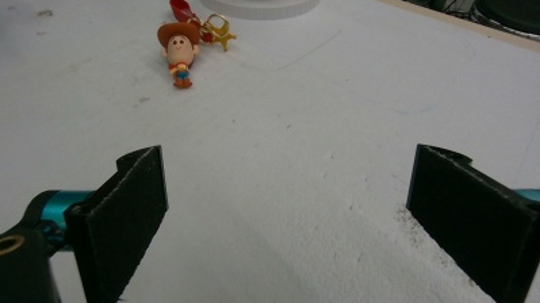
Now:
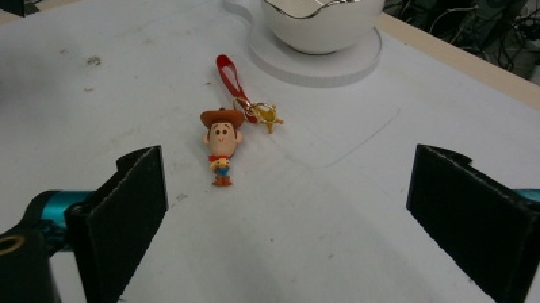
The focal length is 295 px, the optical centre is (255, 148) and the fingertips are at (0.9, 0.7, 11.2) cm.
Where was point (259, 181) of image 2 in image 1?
[217, 83]
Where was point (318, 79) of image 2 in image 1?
[266, 10]
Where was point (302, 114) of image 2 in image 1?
[253, 37]
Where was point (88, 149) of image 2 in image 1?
[45, 74]
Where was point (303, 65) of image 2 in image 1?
[251, 2]
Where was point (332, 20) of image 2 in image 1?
out of view
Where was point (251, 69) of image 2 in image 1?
[202, 10]
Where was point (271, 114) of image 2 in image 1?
[224, 30]
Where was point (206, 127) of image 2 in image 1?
[163, 47]
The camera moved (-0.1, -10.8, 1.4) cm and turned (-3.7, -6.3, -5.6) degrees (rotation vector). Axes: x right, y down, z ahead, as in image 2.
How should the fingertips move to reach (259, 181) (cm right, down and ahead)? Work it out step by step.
Same point in image 1: (217, 83)
Lens distortion: small
Corrected for the turn = (217, 83) rotated by (3.7, 6.3, 5.6) degrees = (257, 61)
Disparity in y = 61 - 181 = -120 px
Pixels from centre = 61 - 148 = -87 px
Depth = (focal length × move down - pixels from centre × move ahead) / disparity = (295 × (-10.8) - (-87) × 1.4) / (-120) = (-3186 - (-121.8)) / (-120) = -3064.2 / (-120) = 25.5 cm
Right of the camera = (x - centre x) × depth / focal length = (259 - 255) × 25.5 / 295 = 0.3 cm
Down from the camera = (y - centre y) × depth / focal length = (181 - 148) × 25.5 / 295 = 2.9 cm
Offset = (right, down, depth) - fingertips = (0.3, 2.9, 25.5) - (0.9, 0.7, 11.2) = (-0.6, 2.2, 14.3) cm
If I closed now, would that point be between the fingertips? no
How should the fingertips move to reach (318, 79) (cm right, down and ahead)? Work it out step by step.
Same point in image 1: (266, 10)
Lens distortion: small
Corrected for the turn = (266, 10) rotated by (3.7, 6.3, 5.6) degrees = (315, -13)
Disparity in y = -13 - 79 = -92 px
Pixels from centre = -13 - 148 = -161 px
Depth = (focal length × move down - pixels from centre × move ahead) / disparity = (295 × (-10.8) - (-161) × 1.4) / (-92) = (-3186 - (-225.4)) / (-92) = -2960.6 / (-92) = 32.2 cm
Right of the camera = (x - centre x) × depth / focal length = (318 - 255) × 32.2 / 295 = 6.9 cm
Down from the camera = (y - centre y) × depth / focal length = (79 - 148) × 32.2 / 295 = -7.5 cm
Offset = (right, down, depth) - fingertips = (6.9, -7.5, 32.2) - (0.9, 0.7, 11.2) = (6.0, -8.2, 21.0) cm
If I closed now, would that point be between the fingertips? no
